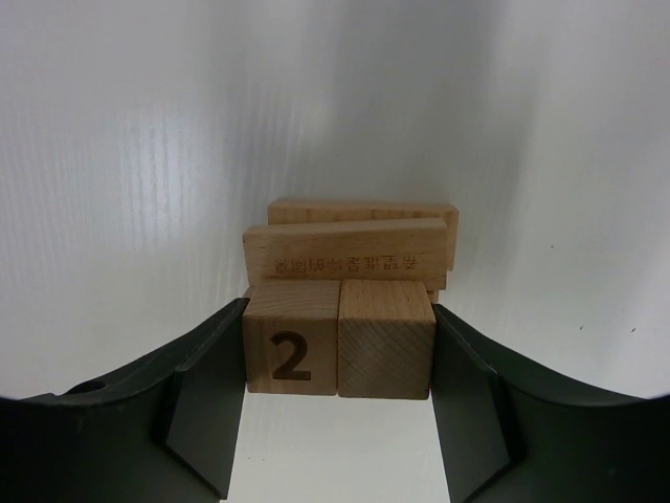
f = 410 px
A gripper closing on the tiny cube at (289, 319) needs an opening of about 2.9 centimeters.
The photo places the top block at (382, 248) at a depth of 14.7 centimeters.
